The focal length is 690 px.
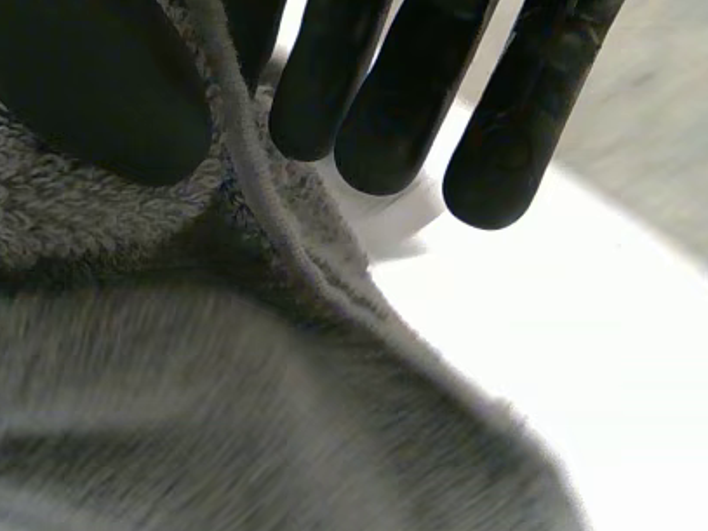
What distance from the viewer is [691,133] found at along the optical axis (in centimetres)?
55.5

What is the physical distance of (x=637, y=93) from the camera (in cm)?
59.0

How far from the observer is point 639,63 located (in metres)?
0.59

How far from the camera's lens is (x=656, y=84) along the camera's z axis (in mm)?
577

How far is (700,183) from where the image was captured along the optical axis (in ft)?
1.80

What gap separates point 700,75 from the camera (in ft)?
1.81

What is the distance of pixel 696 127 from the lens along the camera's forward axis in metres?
0.55
